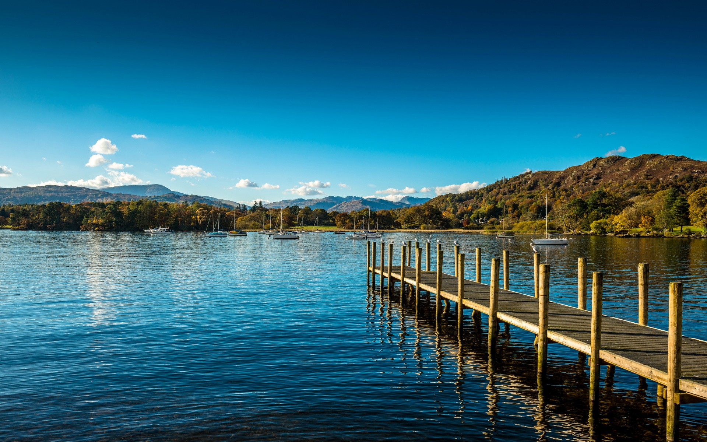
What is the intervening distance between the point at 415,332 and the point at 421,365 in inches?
208

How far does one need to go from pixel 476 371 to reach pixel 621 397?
452 centimetres

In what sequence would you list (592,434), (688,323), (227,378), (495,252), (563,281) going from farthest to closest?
(495,252) → (563,281) → (688,323) → (227,378) → (592,434)

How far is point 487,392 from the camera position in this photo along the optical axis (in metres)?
14.1

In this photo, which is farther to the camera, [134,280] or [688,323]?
[134,280]

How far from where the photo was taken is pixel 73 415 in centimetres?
1211

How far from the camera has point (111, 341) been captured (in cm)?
1947

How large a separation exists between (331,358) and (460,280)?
7.67 metres

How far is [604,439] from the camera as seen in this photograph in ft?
36.6

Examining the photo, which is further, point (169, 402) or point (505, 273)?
point (505, 273)

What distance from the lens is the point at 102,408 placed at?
12.6 m

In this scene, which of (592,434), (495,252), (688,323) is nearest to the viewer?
(592,434)

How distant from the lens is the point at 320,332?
69.6 feet

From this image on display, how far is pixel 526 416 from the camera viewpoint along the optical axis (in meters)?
12.4

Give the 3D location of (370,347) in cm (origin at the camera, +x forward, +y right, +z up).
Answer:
(1906, 74, -550)

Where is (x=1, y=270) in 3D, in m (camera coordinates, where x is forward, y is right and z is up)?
(46.28, -37.12, -5.23)

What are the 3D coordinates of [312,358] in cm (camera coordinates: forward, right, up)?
(1714, -160, -539)

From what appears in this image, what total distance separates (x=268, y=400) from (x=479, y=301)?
12.2m

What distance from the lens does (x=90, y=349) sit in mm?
18250

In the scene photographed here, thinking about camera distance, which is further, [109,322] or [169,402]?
[109,322]

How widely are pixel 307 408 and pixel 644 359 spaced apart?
9.54 meters

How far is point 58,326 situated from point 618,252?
7970 centimetres

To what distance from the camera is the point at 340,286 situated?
37156 mm
